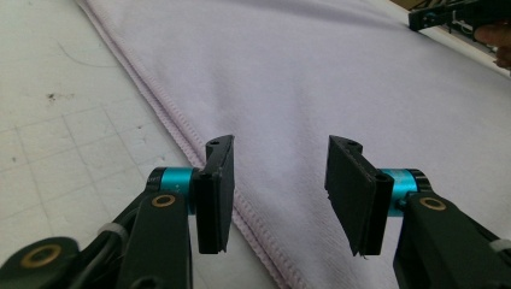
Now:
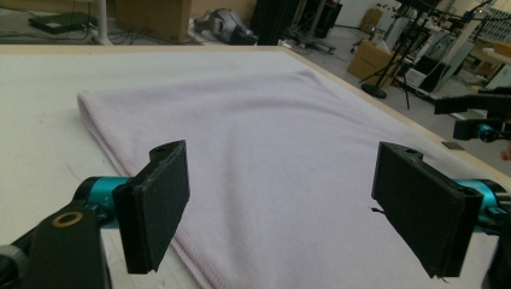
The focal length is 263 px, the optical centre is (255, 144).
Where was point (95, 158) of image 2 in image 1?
[91, 42]
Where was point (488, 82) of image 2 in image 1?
out of view
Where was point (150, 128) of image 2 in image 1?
[153, 19]
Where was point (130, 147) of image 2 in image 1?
[130, 35]
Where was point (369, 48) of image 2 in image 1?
out of view
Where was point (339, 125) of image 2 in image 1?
[372, 34]
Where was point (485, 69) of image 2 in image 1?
out of view
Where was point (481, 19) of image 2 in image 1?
out of view
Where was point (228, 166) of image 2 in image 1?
[240, 60]
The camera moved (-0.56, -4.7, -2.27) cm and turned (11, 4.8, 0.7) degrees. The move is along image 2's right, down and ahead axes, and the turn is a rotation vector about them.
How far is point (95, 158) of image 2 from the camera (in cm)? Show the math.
Match in image 1: (91, 42)
Lens distortion: small
Corrected for the turn = (91, 42) rotated by (-11, -4.8, -0.7) degrees = (68, 95)
Disparity in y = 95 - 158 = -63 px
Pixels from centre = 95 - 144 = -49 px
Depth = (focal length · move down - pixels from centre · move ahead) / disparity = (263 · (-4.7) - (-49) · (-2.27)) / (-63) = (-1236.1 - 111.23) / (-63) = -1347.33 / (-63) = 21.4 cm
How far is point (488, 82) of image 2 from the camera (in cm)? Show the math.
Match in image 1: out of view, so can't triangulate
Depth by eye ≈ 402.1 cm
